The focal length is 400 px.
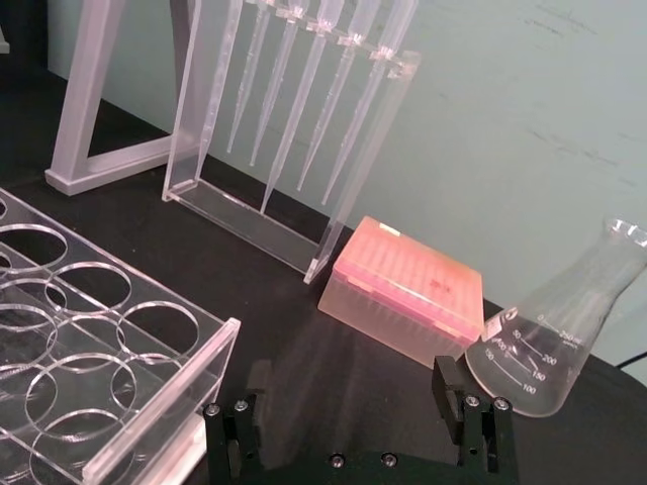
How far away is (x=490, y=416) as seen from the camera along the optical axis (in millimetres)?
131

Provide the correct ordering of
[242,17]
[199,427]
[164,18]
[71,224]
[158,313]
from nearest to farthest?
[199,427] → [158,313] → [71,224] → [242,17] → [164,18]

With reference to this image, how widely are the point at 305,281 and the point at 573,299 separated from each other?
198mm

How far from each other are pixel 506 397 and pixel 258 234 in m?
0.241

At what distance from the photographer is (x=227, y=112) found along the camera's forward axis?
0.754 metres

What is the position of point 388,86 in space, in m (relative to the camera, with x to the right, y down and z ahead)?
(0.044, -0.106, 0.267)

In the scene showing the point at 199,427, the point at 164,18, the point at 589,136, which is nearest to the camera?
the point at 199,427

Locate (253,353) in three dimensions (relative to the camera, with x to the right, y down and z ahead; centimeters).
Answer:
(-4.5, 7.1, 25.9)

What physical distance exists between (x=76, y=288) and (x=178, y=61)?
23.5cm

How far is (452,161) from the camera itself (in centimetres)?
65.8

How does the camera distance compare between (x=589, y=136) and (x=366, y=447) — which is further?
(x=589, y=136)

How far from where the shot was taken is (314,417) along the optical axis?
23.9cm

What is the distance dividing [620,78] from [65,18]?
941 mm

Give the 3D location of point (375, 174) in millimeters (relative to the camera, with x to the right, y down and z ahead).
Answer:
(94, -123, 709)

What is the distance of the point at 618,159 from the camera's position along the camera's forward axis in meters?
0.585

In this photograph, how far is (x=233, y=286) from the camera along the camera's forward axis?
11.87 inches

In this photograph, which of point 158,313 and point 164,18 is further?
point 164,18

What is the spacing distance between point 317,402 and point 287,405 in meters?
0.021

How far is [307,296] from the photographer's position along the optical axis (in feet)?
1.057

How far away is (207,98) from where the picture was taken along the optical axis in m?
0.321

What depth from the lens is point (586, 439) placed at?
1.023 ft

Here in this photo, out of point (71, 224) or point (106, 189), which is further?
point (106, 189)

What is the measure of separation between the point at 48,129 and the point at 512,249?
2.266ft
